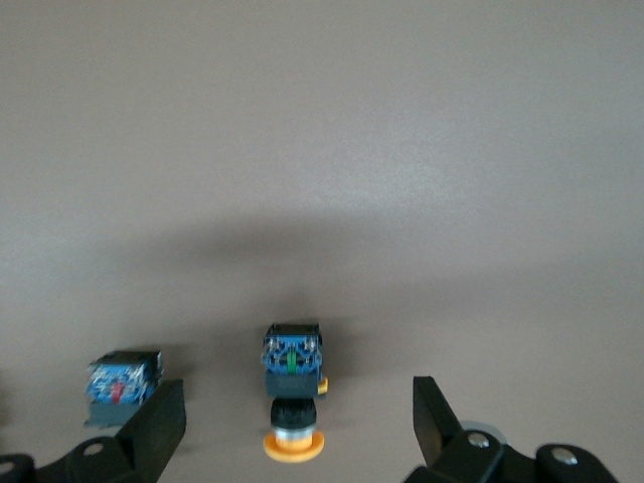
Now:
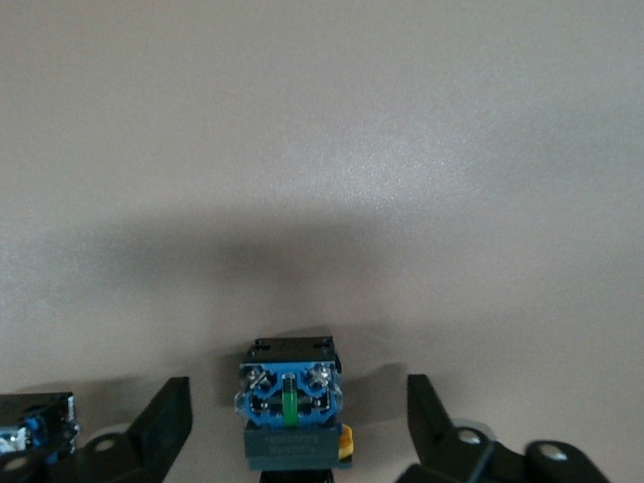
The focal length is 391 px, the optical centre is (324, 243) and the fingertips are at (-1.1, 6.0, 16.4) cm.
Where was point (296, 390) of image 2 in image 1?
[295, 353]
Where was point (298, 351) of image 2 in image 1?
[297, 331]
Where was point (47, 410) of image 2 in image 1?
[149, 359]
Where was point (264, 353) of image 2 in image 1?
[277, 331]
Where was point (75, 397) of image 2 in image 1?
[161, 354]
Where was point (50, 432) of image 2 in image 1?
[152, 371]
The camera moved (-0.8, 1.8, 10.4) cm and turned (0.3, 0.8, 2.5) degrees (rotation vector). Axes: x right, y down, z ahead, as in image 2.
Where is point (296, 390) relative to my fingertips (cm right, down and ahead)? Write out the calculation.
Match in image 1: (295, 353)
Lens distortion: small
With the camera's turn undone = (295, 353) rotated by (-0.3, -0.8, -2.5) degrees = (294, 357)
Disparity in y = 357 - 390 = -33 px
Pixels from centre = 357 - 243 = 114 px
Depth = (focal length * move down - pixels from centre * move ahead) / disparity = (391 * 1.8 - 114 * 10.4) / (-33) = (703.8 - 1185.6) / (-33) = -481.8 / (-33) = 14.6 cm
Right of the camera = (x - centre x) * depth / focal length = (296 - 324) * 14.6 / 391 = -1.0 cm
Down from the camera = (y - centre y) * depth / focal length = (390 - 243) * 14.6 / 391 = 5.5 cm
Offset = (right, down, depth) - fingertips = (-1.0, 5.5, 14.6) - (-1.1, 6.0, 16.4) = (0.1, -0.5, -1.8) cm
Between the fingers? yes
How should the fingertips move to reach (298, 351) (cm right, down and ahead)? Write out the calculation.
Match in image 1: (297, 331)
Lens distortion: small
With the camera's turn undone = (297, 331) rotated by (-0.3, -0.8, -2.5) degrees = (295, 334)
Disparity in y = 334 - 351 = -17 px
Pixels from centre = 334 - 243 = 91 px
Depth = (focal length * move down - pixels from centre * move ahead) / disparity = (391 * 1.8 - 91 * 10.4) / (-17) = (703.8 - 946.4) / (-17) = -242.6 / (-17) = 14.3 cm
Right of the camera = (x - centre x) * depth / focal length = (298 - 324) * 14.3 / 391 = -1.0 cm
Down from the camera = (y - centre y) * depth / focal length = (351 - 243) * 14.3 / 391 = 3.9 cm
Offset = (right, down, depth) - fingertips = (-1.0, 3.9, 14.3) - (-1.1, 6.0, 16.4) = (0.1, -2.1, -2.1) cm
Between the fingers? no
